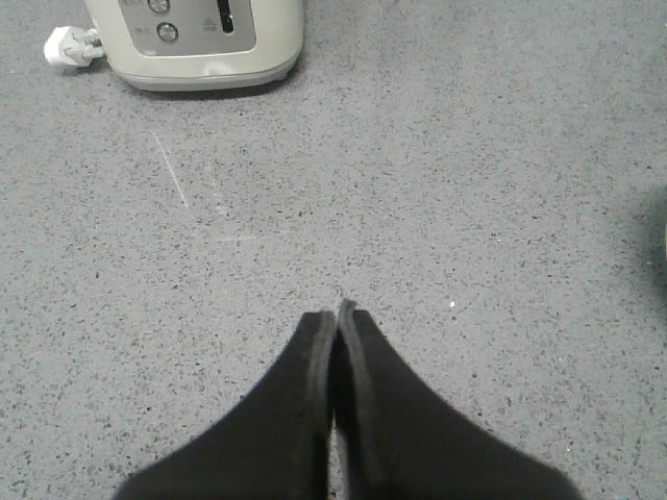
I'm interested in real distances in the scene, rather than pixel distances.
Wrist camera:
[INFO] spatial distance point (x=467, y=17) to point (x=556, y=35): 78 mm.
[INFO] farthest of point (x=70, y=335) and point (x=433, y=23): Point (x=433, y=23).
[INFO] closer: point (x=636, y=232) or point (x=556, y=35): Point (x=636, y=232).
[INFO] Euclidean distance point (x=503, y=282) to point (x=187, y=267): 187 mm.
[INFO] distance camera to point (x=503, y=282): 297 mm.
[INFO] distance camera to point (x=467, y=17): 465 mm.
